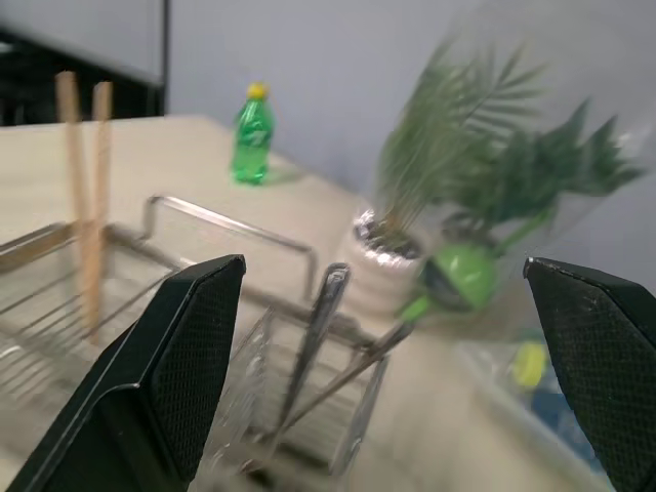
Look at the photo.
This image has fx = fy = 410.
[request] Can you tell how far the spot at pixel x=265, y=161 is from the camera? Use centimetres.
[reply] 69.6 cm.
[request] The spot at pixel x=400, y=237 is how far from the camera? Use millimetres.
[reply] 424 mm.
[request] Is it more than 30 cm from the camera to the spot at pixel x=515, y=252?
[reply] Yes.
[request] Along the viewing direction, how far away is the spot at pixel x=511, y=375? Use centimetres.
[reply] 31.8 cm.
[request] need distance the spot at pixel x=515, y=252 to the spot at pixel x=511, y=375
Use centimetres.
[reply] 12.9 cm.
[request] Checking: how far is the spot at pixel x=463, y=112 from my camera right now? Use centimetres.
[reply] 34.0 cm.
